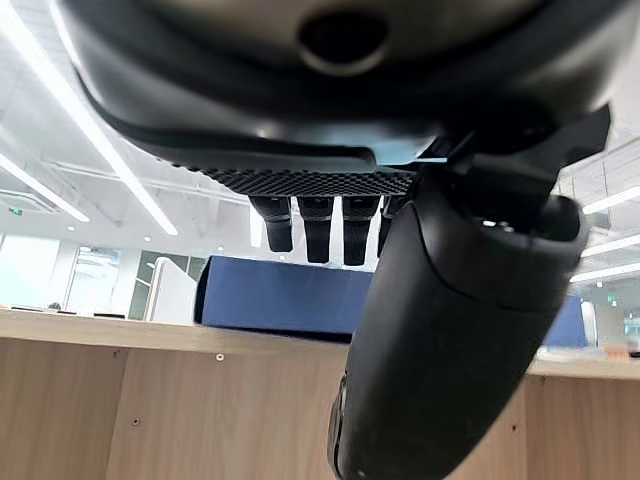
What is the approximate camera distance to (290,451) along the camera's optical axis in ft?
1.336

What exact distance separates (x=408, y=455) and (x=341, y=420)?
1.9 cm

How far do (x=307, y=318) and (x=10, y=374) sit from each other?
9.94 inches

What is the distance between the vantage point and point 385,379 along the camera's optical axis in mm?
68

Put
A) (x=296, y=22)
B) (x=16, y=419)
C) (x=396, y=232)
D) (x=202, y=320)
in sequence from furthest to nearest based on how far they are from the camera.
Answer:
(x=16, y=419)
(x=202, y=320)
(x=396, y=232)
(x=296, y=22)

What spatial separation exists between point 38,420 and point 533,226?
389 millimetres

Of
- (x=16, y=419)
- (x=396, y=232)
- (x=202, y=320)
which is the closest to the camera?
(x=396, y=232)

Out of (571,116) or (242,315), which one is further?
(242,315)

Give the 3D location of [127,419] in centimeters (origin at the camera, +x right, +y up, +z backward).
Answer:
(-25.4, -20.7, -37.2)

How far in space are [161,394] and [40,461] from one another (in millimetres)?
129

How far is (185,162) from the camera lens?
0.064 m

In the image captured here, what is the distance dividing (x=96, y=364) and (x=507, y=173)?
1.386 ft

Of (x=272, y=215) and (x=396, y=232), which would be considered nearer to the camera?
(x=396, y=232)

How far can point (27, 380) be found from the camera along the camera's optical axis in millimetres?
248

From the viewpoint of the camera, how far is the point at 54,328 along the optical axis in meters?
0.163

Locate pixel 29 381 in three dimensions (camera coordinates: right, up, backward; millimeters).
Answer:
(-255, -109, -250)

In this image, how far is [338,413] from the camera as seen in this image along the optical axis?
8.7cm

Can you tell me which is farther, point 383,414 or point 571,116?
point 383,414

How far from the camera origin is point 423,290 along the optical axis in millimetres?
57

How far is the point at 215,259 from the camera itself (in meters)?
0.184

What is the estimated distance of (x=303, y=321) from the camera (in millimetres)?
182

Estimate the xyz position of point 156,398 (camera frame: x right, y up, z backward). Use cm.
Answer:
(-22.4, -18.6, -38.3)

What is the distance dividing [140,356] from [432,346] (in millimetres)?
437
